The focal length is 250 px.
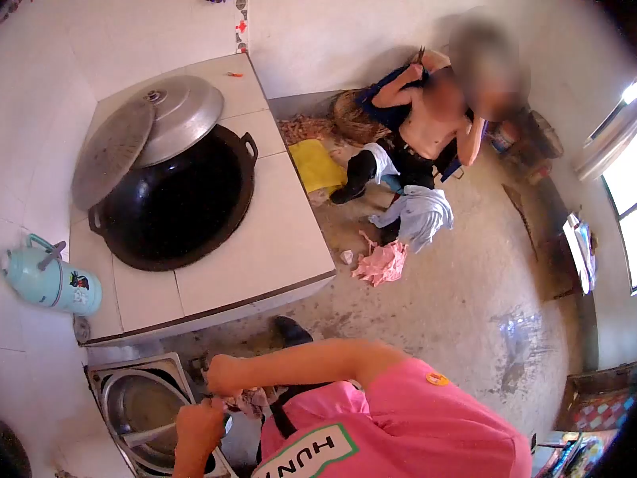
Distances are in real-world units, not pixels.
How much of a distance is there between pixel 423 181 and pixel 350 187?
424mm

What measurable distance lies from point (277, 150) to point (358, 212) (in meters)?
0.81

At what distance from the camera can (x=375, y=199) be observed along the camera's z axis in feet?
4.82

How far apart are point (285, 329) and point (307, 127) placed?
4.451 feet

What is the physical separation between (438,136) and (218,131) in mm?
1032

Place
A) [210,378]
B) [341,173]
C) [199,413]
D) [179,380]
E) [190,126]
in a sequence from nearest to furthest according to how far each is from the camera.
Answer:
[199,413]
[210,378]
[179,380]
[190,126]
[341,173]

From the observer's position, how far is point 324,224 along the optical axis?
1.30 metres

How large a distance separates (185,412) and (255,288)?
374mm

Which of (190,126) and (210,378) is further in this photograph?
(190,126)

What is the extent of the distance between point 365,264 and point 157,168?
1.13 metres

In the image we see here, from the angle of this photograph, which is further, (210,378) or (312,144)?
(312,144)

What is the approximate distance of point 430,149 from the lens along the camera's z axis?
1.12 meters

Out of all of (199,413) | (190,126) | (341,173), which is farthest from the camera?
(341,173)

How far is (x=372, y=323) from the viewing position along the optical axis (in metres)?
1.23

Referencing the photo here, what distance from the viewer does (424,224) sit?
1133mm

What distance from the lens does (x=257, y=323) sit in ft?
3.77

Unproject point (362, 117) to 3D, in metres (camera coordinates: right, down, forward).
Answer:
(0.314, -0.828, 1.511)

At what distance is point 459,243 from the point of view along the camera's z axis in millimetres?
1506

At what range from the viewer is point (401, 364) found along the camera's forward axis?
26.9 cm

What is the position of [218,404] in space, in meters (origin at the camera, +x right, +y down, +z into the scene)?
(-0.170, 0.294, 0.330)

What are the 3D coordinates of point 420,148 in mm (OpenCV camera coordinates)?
(537, -463, 1128)

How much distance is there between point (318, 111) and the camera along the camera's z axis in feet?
5.23

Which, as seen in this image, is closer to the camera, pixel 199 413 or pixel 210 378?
pixel 199 413
